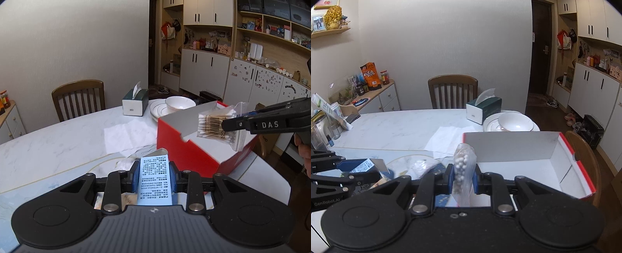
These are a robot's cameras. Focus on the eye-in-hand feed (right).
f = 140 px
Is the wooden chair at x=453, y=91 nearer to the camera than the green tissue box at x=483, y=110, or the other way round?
the green tissue box
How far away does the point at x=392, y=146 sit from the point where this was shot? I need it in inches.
19.5 inches
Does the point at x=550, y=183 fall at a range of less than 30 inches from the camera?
yes
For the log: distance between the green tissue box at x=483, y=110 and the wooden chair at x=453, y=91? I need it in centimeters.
81.7 centimeters
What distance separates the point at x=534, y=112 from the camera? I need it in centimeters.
222.3 centimeters
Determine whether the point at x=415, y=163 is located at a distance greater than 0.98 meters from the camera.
no
